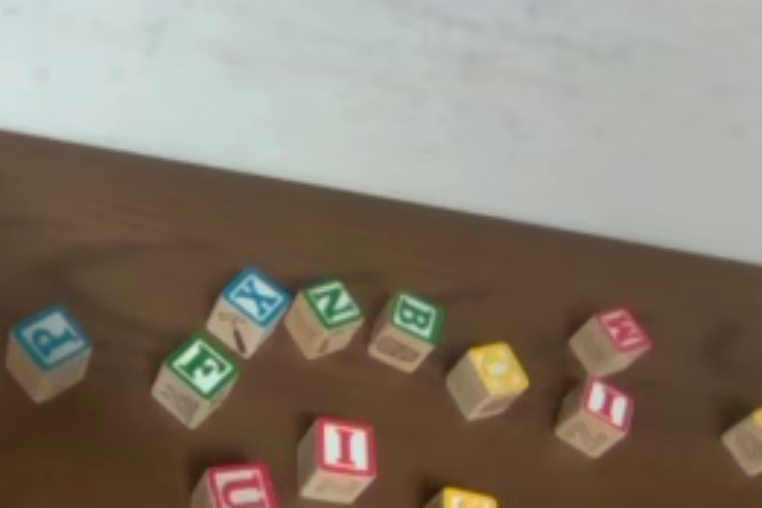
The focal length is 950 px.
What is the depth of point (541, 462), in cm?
54.4
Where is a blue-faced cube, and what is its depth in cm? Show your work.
Position in the image: (51, 348)
Edge pixels: (23, 321), (74, 385)
Apparent span = √((74 − 23)² + (385 − 321)²) = 82 px
True span ≈ 4.0 cm
Distance = focal length × true span / apparent span = 950 × 4.0 / 82 = 46.3 cm
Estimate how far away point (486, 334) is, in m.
0.590
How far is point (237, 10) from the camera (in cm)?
51.4
